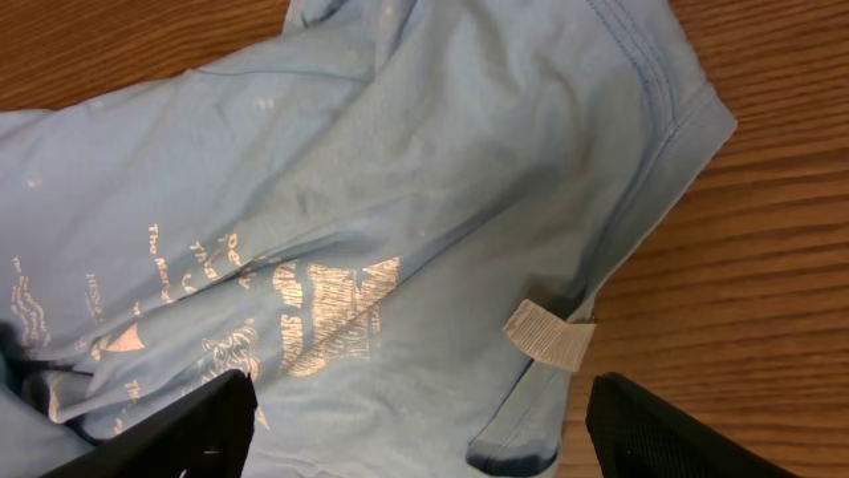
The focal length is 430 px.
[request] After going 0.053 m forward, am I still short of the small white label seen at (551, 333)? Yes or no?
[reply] Yes.
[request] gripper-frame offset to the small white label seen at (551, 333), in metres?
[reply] Right by 0.065 m, down by 0.063 m and forward by 0.106 m.
